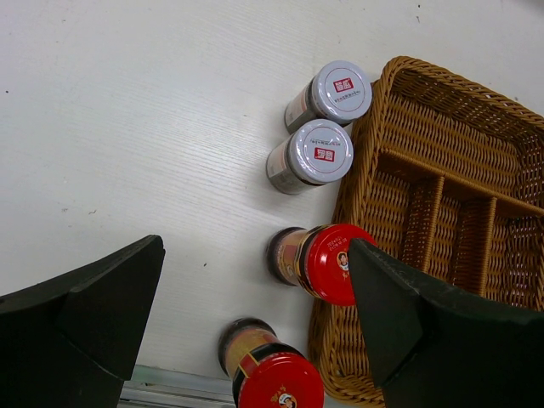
pixel x=125, y=156 distance from lens:
0.354 m
pixel x=13, y=328 depth value:
0.064 m
pixel x=518, y=229 camera distance:
0.465 m
pixel x=457, y=138 z distance from camera:
0.466 m
